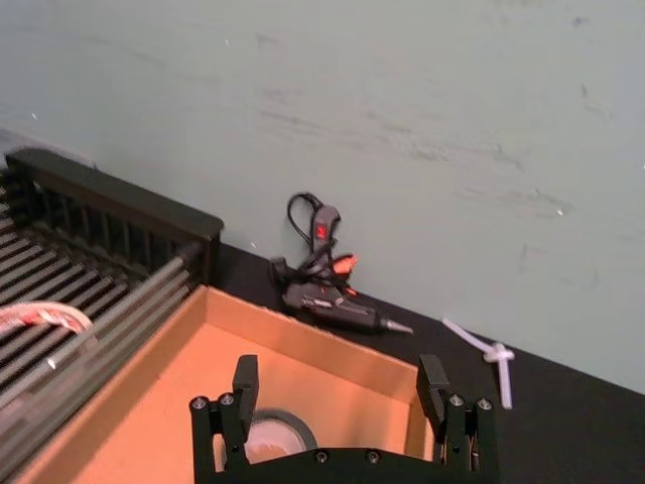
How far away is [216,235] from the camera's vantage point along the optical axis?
12.38 inches

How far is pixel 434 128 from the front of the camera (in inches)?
12.71

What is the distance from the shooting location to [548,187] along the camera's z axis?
318 millimetres

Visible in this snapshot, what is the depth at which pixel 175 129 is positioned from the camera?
0.40m

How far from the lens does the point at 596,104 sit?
0.28 meters

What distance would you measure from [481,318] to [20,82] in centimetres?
56.1

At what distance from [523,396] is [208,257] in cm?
30.3

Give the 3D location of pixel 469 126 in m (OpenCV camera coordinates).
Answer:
(0.114, -0.097, 0.314)

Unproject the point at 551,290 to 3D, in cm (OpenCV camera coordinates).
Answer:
(20.7, 3.9, 36.1)

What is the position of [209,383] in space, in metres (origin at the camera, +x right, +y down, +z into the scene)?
(-0.089, 0.104, 0.302)

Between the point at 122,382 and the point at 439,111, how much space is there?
301mm

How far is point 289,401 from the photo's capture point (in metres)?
0.30

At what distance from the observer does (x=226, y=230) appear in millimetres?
447

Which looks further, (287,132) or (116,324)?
(287,132)

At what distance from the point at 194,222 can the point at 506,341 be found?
1.063ft

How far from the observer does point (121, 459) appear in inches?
9.64

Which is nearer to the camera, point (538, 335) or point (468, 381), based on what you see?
point (468, 381)

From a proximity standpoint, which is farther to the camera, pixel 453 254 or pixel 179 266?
pixel 453 254

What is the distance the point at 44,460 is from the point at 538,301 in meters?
0.39

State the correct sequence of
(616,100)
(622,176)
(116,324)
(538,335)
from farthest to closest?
1. (538,335)
2. (622,176)
3. (616,100)
4. (116,324)

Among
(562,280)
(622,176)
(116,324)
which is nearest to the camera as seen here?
(116,324)

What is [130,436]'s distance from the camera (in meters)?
0.26

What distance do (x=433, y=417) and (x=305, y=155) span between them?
0.886 ft
